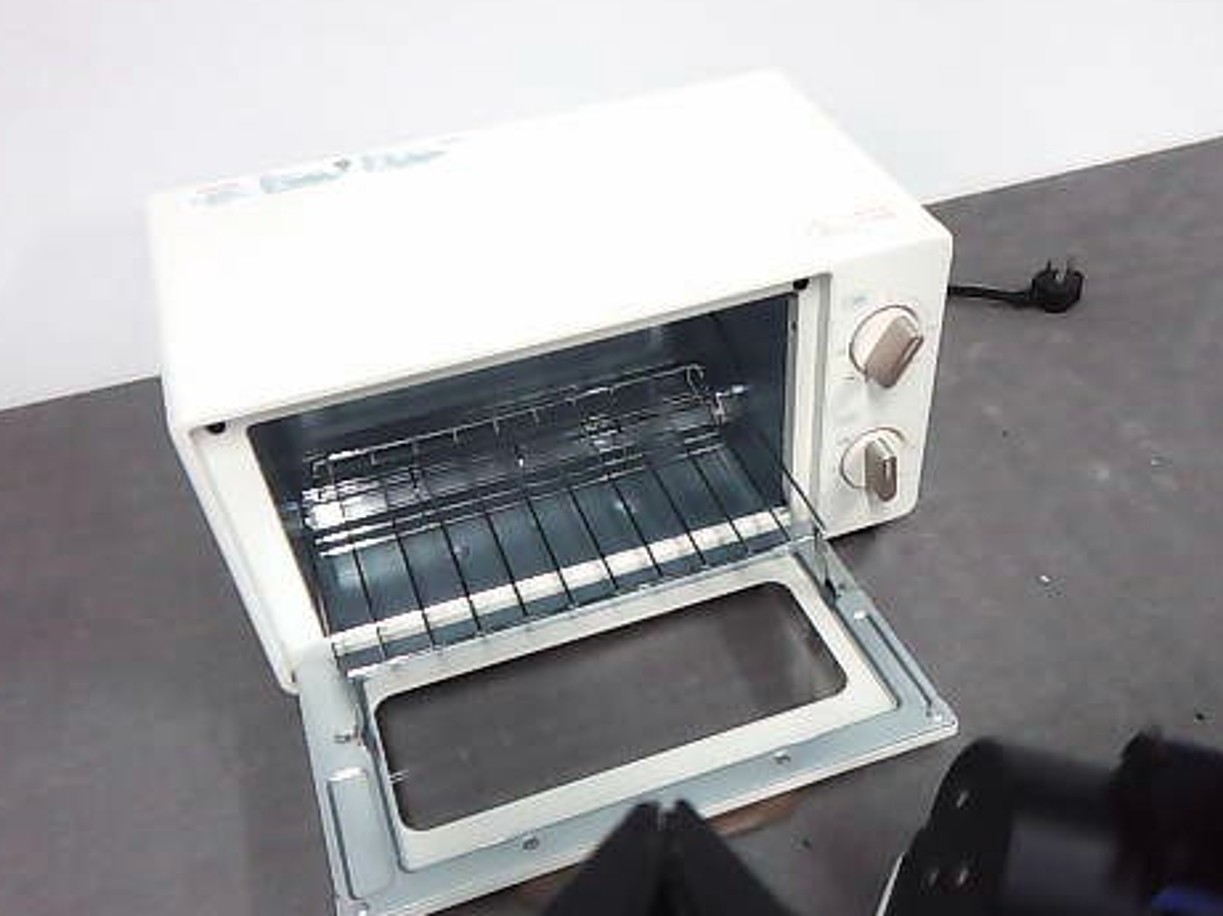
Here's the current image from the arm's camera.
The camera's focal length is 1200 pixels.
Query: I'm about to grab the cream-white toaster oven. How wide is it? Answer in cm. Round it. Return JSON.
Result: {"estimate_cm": 36}
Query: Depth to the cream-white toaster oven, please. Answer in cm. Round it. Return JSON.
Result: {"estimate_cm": 56}
